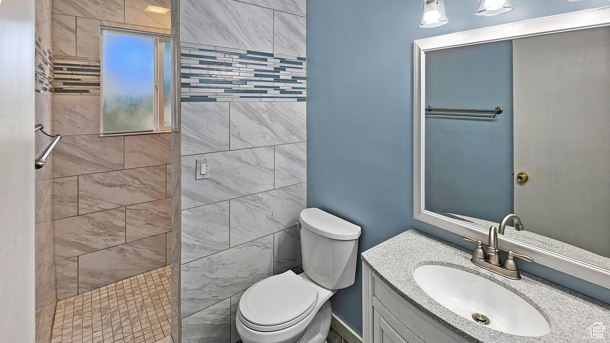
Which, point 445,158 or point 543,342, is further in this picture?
point 445,158

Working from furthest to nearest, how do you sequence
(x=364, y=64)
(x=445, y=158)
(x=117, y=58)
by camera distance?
(x=117, y=58) → (x=364, y=64) → (x=445, y=158)

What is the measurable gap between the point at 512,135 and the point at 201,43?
1525 millimetres

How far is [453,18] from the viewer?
4.17ft

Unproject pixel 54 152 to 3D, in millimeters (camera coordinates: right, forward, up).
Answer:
(-1769, 2127, 137)

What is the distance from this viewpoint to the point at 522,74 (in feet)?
3.61

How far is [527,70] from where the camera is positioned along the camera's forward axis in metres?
1.09

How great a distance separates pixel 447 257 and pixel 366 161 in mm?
669

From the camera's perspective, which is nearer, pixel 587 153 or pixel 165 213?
pixel 587 153

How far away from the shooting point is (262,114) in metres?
1.89

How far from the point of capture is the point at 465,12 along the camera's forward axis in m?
1.23

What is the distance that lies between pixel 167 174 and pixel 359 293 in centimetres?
191

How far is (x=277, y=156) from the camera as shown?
199 centimetres

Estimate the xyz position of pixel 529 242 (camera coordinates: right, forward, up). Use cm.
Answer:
(83, 111, -26)

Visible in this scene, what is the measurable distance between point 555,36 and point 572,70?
131 mm

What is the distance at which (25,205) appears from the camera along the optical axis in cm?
44

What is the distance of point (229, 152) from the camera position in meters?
1.77

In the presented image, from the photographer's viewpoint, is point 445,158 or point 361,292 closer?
point 445,158

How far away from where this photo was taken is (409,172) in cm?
149

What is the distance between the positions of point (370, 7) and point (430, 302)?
4.71 ft

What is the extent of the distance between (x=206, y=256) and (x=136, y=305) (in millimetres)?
1013

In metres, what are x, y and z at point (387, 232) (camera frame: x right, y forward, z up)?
(0.44, 1.64, -0.33)

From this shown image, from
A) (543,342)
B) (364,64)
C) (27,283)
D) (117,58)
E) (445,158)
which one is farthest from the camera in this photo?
(117,58)
